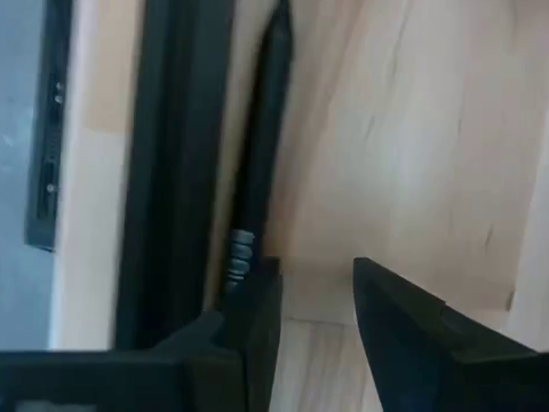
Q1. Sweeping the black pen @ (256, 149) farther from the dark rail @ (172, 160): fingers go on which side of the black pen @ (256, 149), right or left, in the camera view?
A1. left

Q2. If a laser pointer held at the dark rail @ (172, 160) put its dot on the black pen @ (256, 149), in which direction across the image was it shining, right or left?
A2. right

